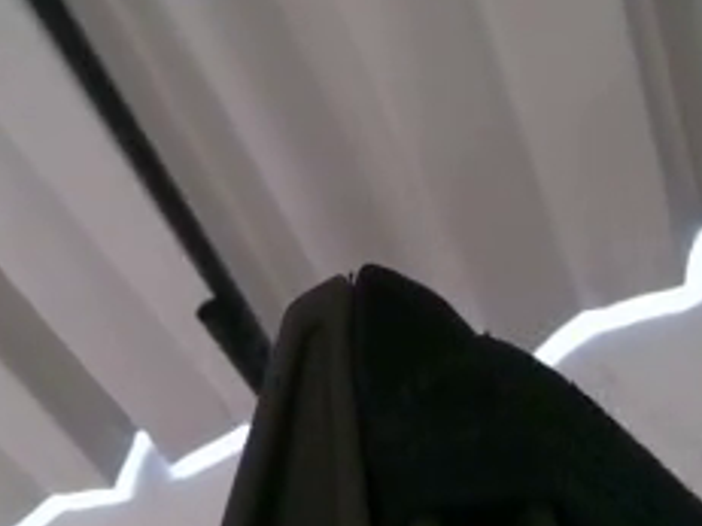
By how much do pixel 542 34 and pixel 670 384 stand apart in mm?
539

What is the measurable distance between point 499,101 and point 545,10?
0.410 ft

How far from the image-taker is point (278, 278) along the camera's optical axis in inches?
55.18

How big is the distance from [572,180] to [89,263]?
65.9cm

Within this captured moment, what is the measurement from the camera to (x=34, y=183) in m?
1.23

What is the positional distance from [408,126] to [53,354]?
2.034ft

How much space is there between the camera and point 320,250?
138.6cm

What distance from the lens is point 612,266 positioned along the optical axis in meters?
1.47

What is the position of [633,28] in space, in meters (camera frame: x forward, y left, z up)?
(1.226, -0.333, 0.276)

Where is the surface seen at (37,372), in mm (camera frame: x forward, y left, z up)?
(1453, 473, -166)

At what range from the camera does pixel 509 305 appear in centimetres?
149.1

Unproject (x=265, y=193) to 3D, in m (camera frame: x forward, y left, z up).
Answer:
(1.326, 0.115, 0.091)

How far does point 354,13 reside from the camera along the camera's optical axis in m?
1.17

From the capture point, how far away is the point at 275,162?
1.29 metres

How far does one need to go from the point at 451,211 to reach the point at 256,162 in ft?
0.90

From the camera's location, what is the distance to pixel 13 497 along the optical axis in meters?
1.61

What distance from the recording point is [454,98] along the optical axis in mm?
1258

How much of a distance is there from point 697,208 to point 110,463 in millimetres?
989
